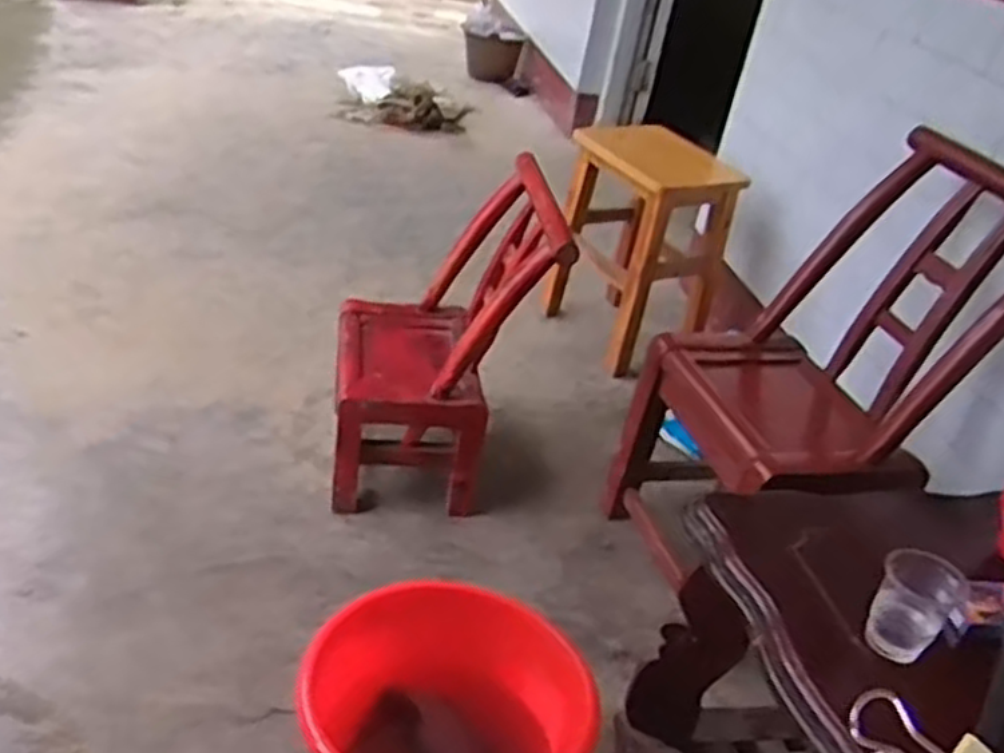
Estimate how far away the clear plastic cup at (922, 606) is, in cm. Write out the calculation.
Opposite edges: (909, 548), (909, 665)
Actual size ≈ 9.9 cm
Size in pixels = 665 − 548 = 117 px
Focal length ≈ 950 px
Depth = focal length × actual size ÷ size in pixels = 950 × 9.9 ÷ 117 = 80.4 cm
